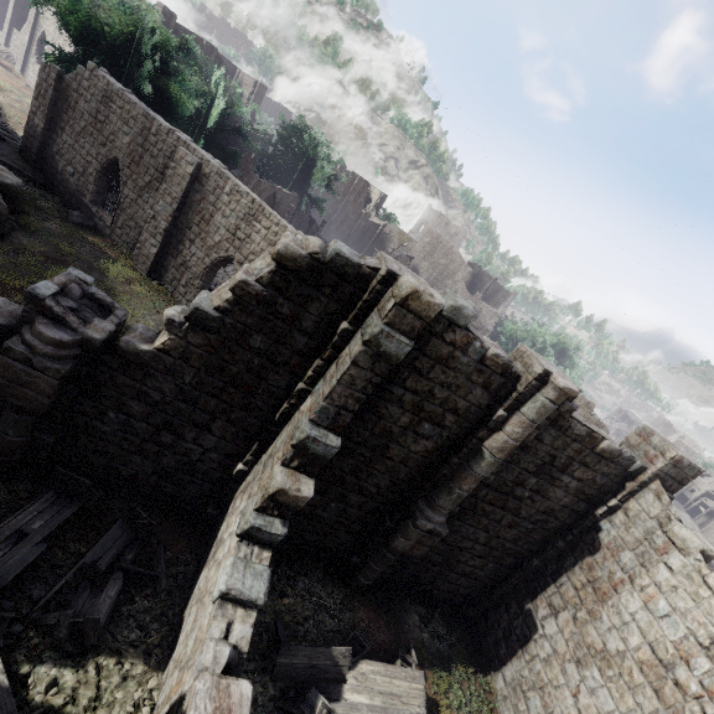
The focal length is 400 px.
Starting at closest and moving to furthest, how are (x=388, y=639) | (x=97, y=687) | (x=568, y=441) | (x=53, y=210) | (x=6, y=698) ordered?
(x=6, y=698) < (x=97, y=687) < (x=568, y=441) < (x=388, y=639) < (x=53, y=210)

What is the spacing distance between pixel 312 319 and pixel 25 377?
5319 millimetres

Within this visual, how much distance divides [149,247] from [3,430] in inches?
546

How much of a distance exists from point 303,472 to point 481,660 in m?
9.68

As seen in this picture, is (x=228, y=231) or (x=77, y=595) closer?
(x=77, y=595)

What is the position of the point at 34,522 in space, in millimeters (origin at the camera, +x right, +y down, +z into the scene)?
(-6316, 3241, 7971)

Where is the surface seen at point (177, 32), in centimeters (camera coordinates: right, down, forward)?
(-1634, -2972, 3731)

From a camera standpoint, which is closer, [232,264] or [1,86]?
[232,264]

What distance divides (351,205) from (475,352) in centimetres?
6722

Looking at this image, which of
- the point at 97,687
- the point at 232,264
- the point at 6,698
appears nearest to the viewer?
the point at 6,698

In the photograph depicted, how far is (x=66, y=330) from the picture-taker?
757cm

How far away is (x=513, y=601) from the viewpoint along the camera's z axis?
12117 mm

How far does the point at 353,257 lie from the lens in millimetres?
7690

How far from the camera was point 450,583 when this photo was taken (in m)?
12.5

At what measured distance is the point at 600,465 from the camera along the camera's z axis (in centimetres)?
1052

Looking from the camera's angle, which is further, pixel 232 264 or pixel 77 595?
pixel 232 264

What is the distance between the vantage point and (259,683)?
8138 millimetres

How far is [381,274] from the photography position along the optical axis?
756cm

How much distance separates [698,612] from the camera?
8.37 m

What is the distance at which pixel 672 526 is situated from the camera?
958 cm

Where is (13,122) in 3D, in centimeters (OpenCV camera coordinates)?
(-2335, -1600, 2805)

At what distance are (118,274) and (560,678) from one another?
2215cm

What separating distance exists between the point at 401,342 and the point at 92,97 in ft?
74.9
